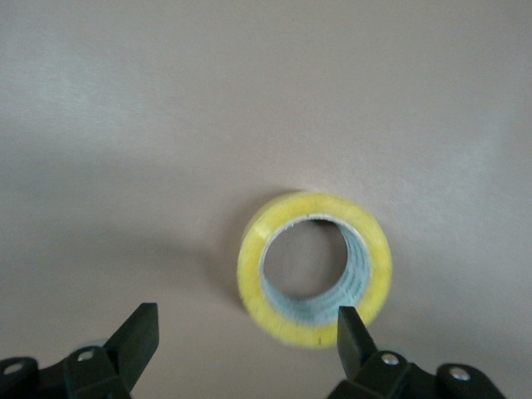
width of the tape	10.5 cm
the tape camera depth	22.7 cm
